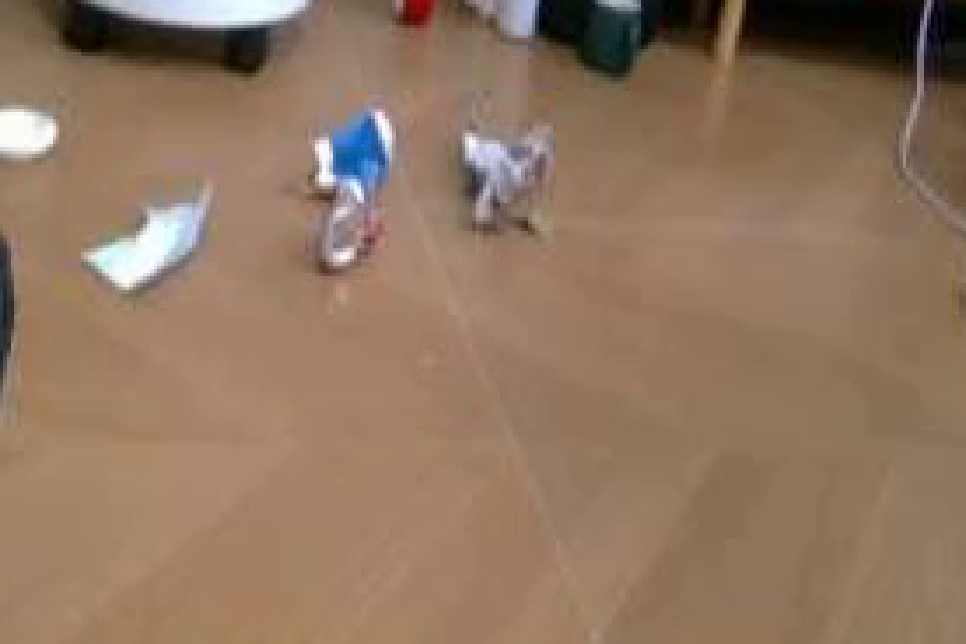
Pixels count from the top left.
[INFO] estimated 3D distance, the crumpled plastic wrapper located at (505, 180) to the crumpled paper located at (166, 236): 0.412 meters
